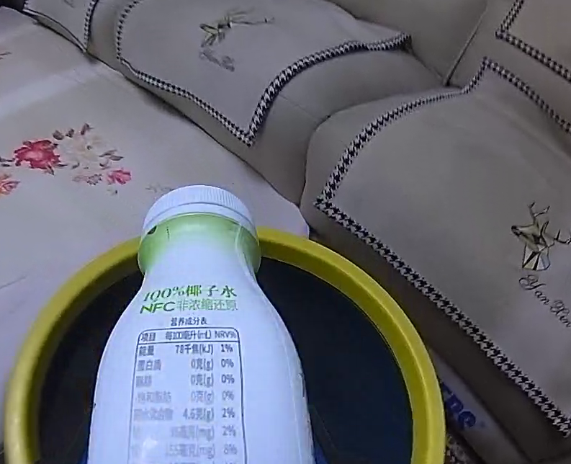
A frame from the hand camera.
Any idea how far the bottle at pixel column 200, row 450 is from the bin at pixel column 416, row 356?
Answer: Close to 7.6 in.
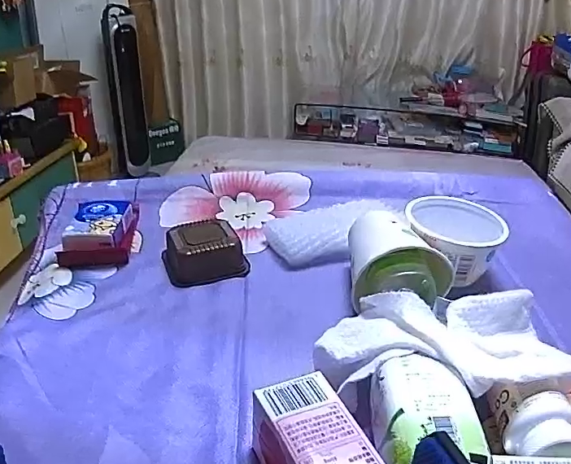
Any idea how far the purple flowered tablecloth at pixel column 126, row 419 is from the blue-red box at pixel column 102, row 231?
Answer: Close to 8.3 in.
